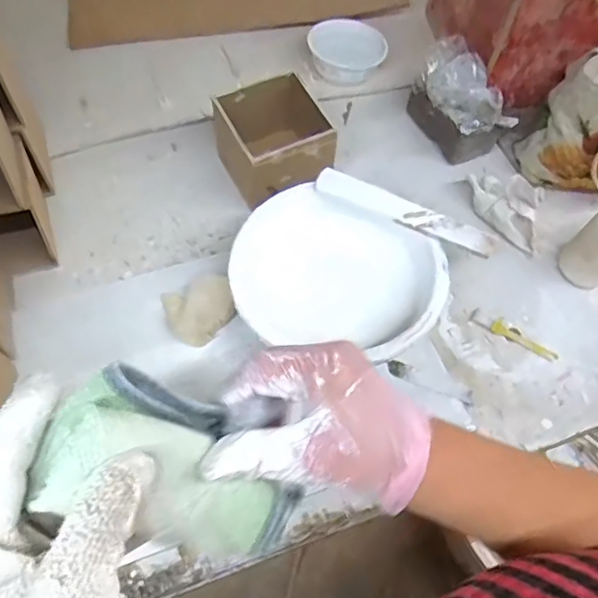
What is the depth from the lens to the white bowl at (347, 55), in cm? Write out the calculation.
Opposite edges: (308, 46), (388, 46)
True span across the view ≈ 11.7 cm
Span in pixels = 388 − 308 = 80 px
Focal length ≈ 570 px
Depth = focal length × true span / span in pixels = 570 × 11.7 / 80 = 83.4 cm
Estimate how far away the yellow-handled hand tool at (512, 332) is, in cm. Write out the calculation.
Opposite edges: (471, 313), (558, 356)
True span across the view ≈ 11.1 cm
Span in pixels = √((558 − 471)² + (356 − 313)²) = 97 px
Depth = focal length × true span / span in pixels = 570 × 11.1 / 97 = 65.2 cm
